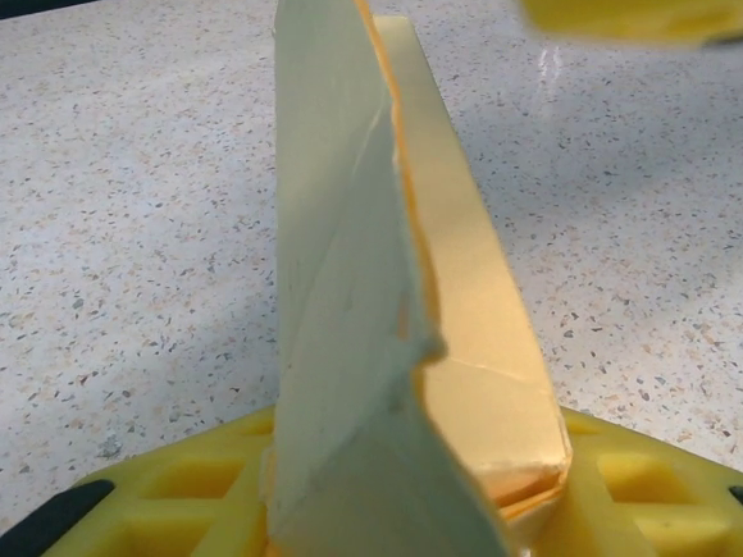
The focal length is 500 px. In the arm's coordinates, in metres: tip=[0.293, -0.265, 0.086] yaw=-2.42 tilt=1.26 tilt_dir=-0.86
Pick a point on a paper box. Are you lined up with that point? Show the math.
Paper box: pixel (468, 288)
Going straight down, the gripper lands at: (416, 432)
Error right in the picture ≈ 0.007 m
Error up in the picture ≈ 0.009 m
Picture right, in the arm's axes = (cos(yaw), sin(yaw)) = (cos(-2.42), sin(-2.42)) = (-0.751, -0.661)
Picture up, in the arm's axes = (-sin(yaw), cos(yaw)) = (0.661, -0.751)
Move = error right · picture right + error up · picture up = 0.007 · (-0.751, -0.661) + 0.009 · (0.661, -0.751) = (0.001, -0.011) m
New position = tip + move = (0.293, -0.265) + (0.001, -0.011) = (0.294, -0.276) m
Length of the move = √(0.001² + (-0.011)²) = 0.011 m
Lined up (within 0.02 m)? 0.011 < 0.02, so yes
